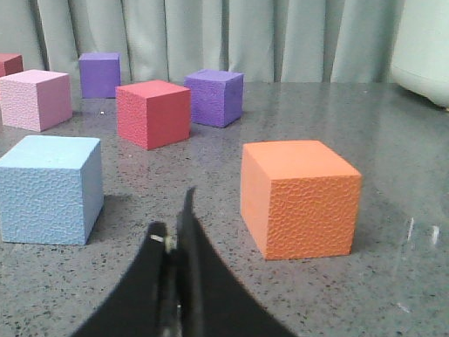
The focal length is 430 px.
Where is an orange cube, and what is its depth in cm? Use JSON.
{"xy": [299, 196], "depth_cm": 26.9}
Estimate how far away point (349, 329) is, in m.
0.229
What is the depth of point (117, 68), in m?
0.646
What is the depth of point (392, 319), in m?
0.236
